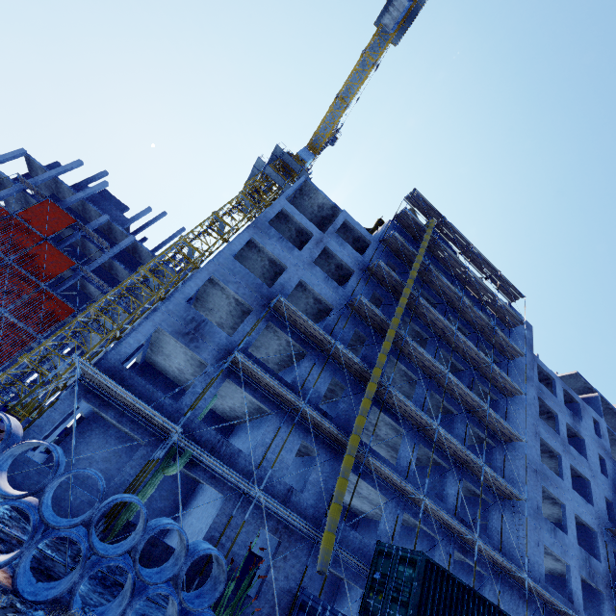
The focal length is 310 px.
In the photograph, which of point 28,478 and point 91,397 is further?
point 91,397

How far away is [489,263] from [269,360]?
24.3 m

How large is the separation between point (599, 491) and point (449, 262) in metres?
23.8

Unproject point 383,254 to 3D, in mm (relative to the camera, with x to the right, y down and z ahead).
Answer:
(6198, -4382, 25266)

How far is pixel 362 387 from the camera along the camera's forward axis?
61.2 ft

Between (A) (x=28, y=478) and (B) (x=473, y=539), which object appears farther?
(B) (x=473, y=539)

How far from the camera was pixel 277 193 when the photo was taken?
41250 mm

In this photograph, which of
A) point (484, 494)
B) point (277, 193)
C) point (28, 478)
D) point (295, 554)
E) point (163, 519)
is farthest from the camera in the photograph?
point (277, 193)

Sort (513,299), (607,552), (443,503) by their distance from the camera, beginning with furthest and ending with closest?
1. (513,299)
2. (607,552)
3. (443,503)

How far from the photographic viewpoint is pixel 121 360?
42.4 feet

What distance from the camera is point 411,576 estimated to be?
1046 cm

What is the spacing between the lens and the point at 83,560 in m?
6.71

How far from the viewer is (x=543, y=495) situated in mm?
25219

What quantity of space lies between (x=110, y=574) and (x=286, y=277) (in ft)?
48.3

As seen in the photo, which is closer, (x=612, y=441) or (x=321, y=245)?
(x=321, y=245)

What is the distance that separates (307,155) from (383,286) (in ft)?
101

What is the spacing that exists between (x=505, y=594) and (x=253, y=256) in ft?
83.1

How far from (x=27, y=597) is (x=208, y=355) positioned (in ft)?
30.7

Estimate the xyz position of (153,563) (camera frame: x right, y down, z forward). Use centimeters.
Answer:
(-547, 904, 1090)

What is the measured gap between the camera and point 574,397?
104ft

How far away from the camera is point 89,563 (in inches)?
290

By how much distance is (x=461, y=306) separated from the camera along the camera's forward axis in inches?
1032

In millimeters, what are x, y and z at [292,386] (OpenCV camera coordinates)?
(-844, 4167, 16359)
